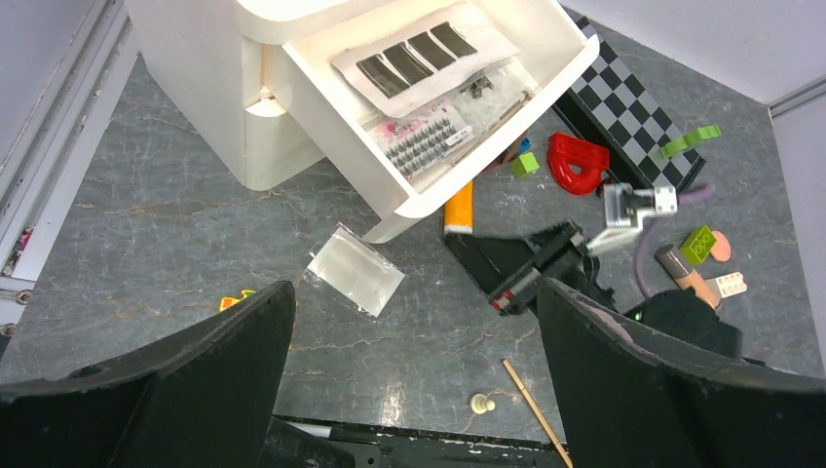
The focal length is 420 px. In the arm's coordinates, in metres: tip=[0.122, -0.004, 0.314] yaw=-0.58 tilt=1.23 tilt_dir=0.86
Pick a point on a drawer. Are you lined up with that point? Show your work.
Drawer: at (328, 107)
Going straight down, the gripper lands at: (308, 346)
Offset right in the image: about -0.024 m (as if seen from straight overhead; perspective puts the point's pixel right of the landing spot)
Offset up in the image: about 0.131 m
Image right, in the arm's axes = (cos(yaw), sin(yaw)) = (cos(-0.58), sin(-0.58)) = (0.836, -0.548)
Image up, in the arm's axes = (-sin(yaw), cos(yaw)) = (0.548, 0.836)
Move = offset right * image right + offset up * image up = -0.024 * (0.836, -0.548) + 0.131 * (0.548, 0.836) = (0.052, 0.123) m
Target = tip + move = (0.122, -0.004) + (0.052, 0.123) = (0.174, 0.119) m
Length of the move = sqrt(0.052^2 + 0.123^2) = 0.134 m
Lined up (within 0.02 m)? 0.134 >= 0.02, so no
